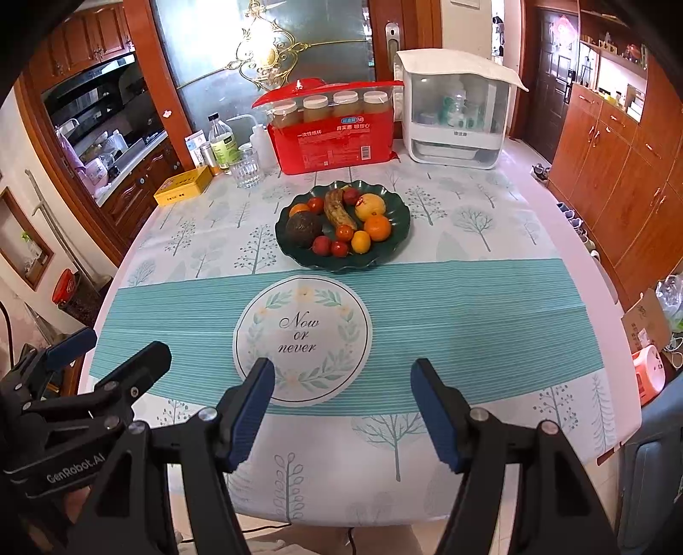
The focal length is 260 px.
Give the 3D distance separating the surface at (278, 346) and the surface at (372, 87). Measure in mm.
549 mm.
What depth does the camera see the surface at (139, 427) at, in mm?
62 mm.
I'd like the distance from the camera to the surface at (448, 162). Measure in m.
0.568 m.
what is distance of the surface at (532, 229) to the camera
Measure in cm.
42.4 cm.
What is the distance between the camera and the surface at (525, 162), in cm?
58.1 cm.
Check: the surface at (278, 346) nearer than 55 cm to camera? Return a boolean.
True
